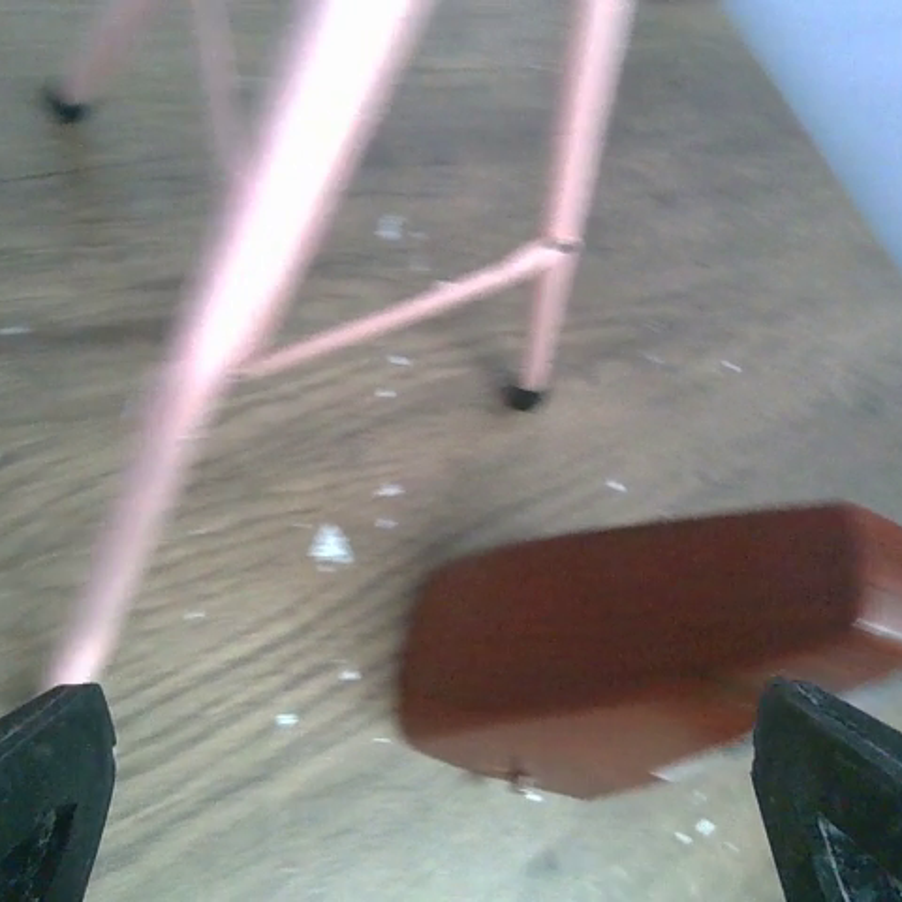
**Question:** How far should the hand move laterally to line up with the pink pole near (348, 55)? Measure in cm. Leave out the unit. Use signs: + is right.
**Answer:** -1.5

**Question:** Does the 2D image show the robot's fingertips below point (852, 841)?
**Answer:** no

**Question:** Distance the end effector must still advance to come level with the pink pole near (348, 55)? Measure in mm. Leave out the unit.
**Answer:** 79

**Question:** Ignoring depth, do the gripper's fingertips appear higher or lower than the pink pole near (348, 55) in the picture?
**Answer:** lower

